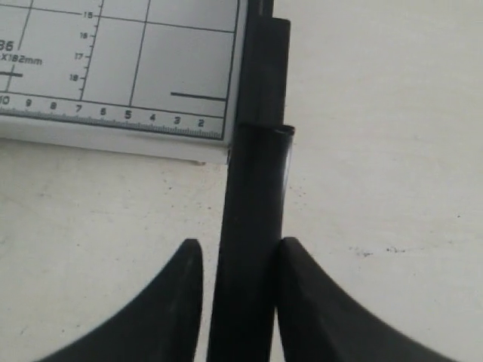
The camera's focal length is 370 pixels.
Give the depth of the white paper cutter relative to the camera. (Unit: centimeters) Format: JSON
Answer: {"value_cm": 15.8}
